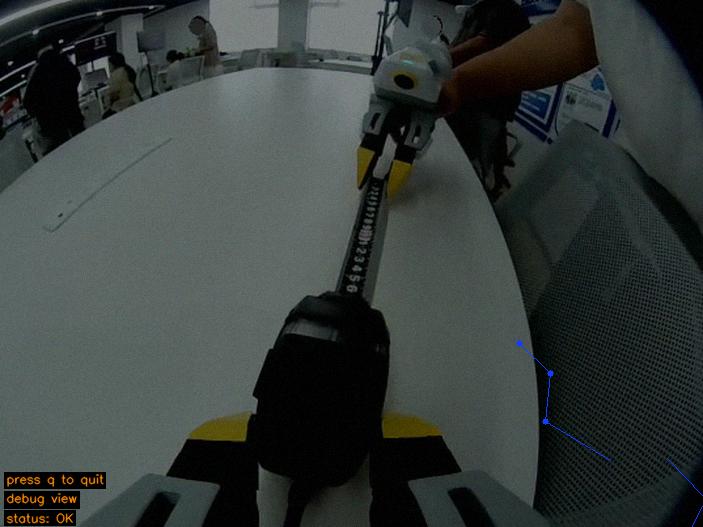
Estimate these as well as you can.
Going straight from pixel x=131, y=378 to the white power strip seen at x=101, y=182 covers 39.3 cm.
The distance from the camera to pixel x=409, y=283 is 23.1 cm.
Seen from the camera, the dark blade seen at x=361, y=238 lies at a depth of 26.0 cm.
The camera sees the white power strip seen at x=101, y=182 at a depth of 31.3 cm.
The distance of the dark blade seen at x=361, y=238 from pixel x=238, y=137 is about 33.3 cm.
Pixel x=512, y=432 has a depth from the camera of 14.6 cm.
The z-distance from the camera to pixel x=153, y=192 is 29.1 cm.
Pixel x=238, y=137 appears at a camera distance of 42.7 cm.
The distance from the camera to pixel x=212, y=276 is 21.0 cm.
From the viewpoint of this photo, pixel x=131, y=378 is 13.6 cm away.
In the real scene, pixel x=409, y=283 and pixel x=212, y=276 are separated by 16.5 cm, point to point.
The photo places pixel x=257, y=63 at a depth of 301.7 cm.
